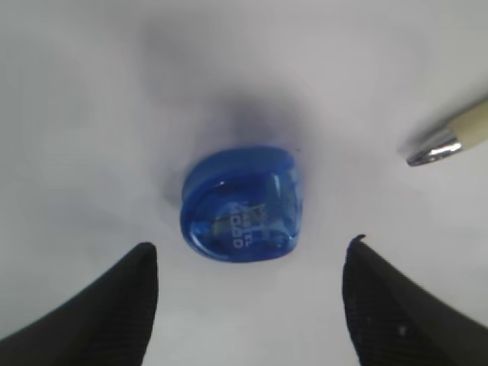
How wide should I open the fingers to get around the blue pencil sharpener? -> 3.8 cm.
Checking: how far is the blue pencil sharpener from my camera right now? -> 11.4 cm.
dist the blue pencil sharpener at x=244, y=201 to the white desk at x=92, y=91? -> 5.7 cm.
